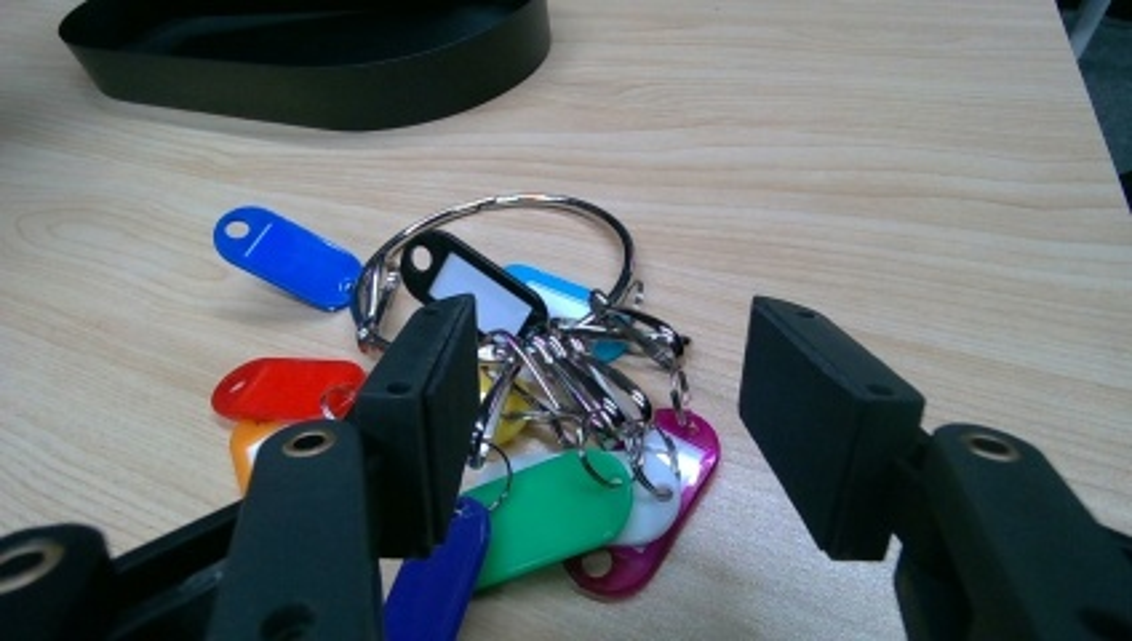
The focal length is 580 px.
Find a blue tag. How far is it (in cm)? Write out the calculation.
Location: (260, 241)
Opposite edges: (273, 281), (301, 227)
Span in the image = √((301 - 273)² + (281 - 227)²) = 61 px
Actual span ≈ 1.9 cm
Distance from the camera = focal length · actual span / span in the image = 580 · 1.9 / 61 = 18.1 cm
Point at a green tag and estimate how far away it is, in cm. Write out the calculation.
Location: (559, 516)
Opposite edges: (493, 531), (631, 481)
Span in the image = √((631 - 493)² + (531 - 481)²) = 147 px
Actual span ≈ 3.0 cm
Distance from the camera = focal length · actual span / span in the image = 580 · 3.0 / 147 = 11.8 cm
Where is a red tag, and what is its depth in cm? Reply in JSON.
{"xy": [276, 388], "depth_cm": 15.6}
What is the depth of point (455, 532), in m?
0.116
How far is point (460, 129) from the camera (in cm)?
25.2
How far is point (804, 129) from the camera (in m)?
0.226
